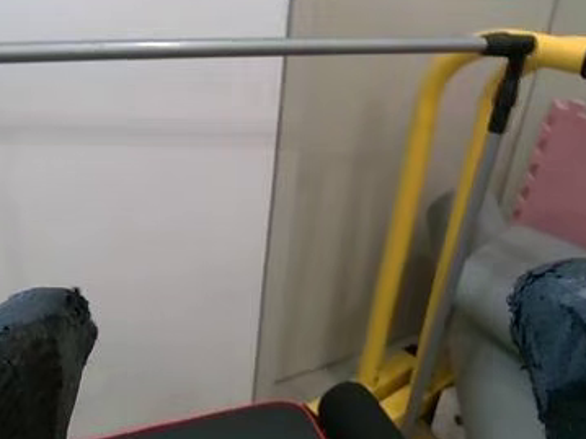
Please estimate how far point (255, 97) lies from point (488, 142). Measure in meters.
roughly 0.292 metres
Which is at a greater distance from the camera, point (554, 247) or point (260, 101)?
I think point (554, 247).
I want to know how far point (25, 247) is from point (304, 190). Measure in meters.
Roughly 0.457 metres.
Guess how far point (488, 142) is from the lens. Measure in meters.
0.816 metres or so.
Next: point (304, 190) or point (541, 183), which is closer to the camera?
That would be point (304, 190).
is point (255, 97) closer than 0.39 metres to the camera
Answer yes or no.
No.
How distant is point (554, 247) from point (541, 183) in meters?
Around 0.226 metres, point to point.
